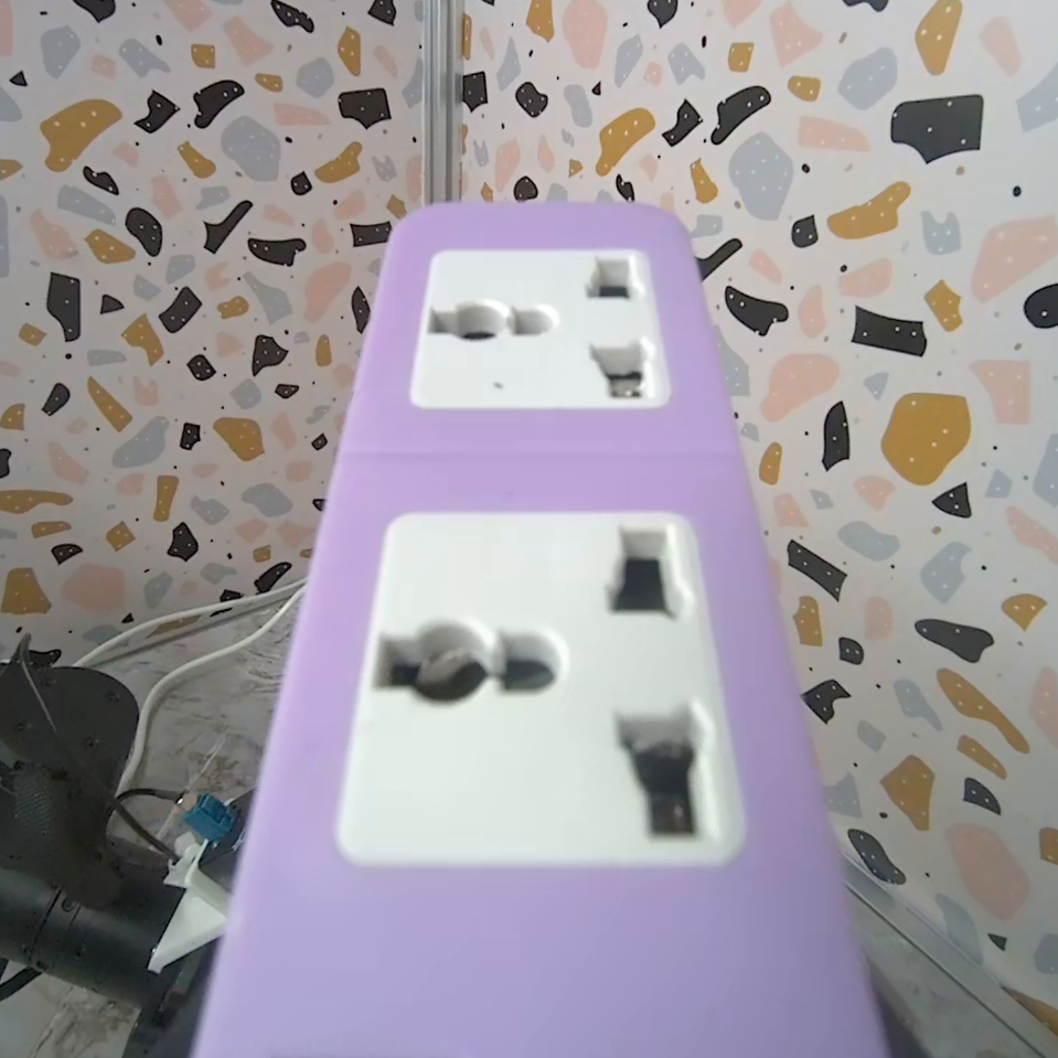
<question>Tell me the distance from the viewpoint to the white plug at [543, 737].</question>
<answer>Maybe 2.5 in.</answer>
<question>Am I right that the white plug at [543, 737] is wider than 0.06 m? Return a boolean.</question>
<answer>false</answer>
